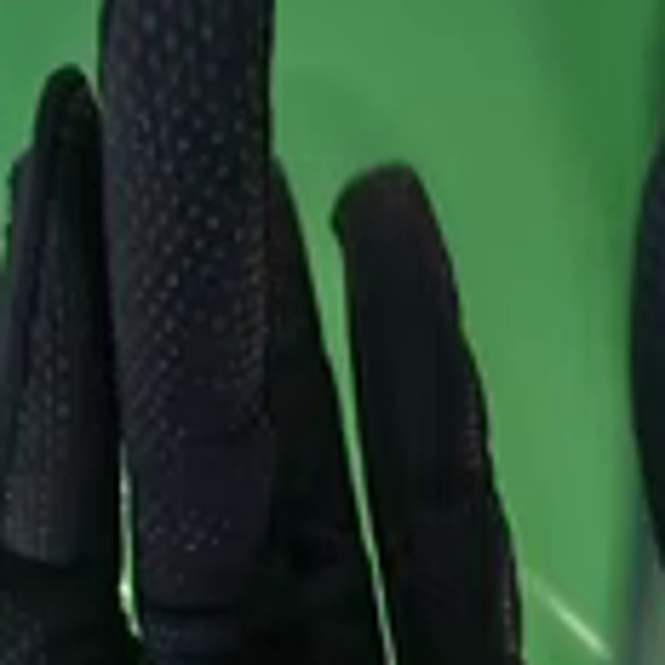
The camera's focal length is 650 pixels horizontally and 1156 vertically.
From the lens, the spot at (553,146) is about one hundred thirteen centimetres away.
Measured from the camera, the spot at (570,88) is one hundred thirteen centimetres away.
The image puts the spot at (558,203) at a depth of one hundred thirteen centimetres.
From the viewpoint of this photo, the spot at (558,192) is one hundred thirteen centimetres away.
Seen from the camera, the spot at (369,2) lies at a depth of one hundred thirteen centimetres.
In this image, the depth of the spot at (558,186) is roughly one hundred thirteen centimetres.
